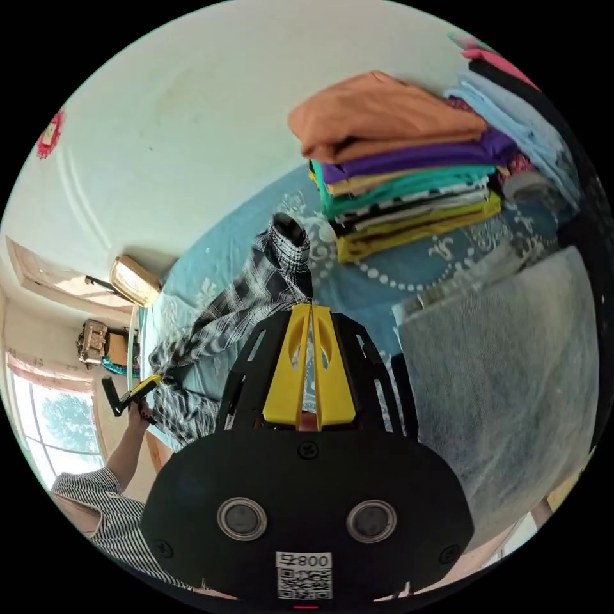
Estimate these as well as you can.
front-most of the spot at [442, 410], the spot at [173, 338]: spot at [442, 410]
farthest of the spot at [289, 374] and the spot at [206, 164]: spot at [206, 164]
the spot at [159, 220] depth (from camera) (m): 0.594
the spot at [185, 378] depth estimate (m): 0.552
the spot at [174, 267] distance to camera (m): 0.842
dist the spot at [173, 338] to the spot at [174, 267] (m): 0.459
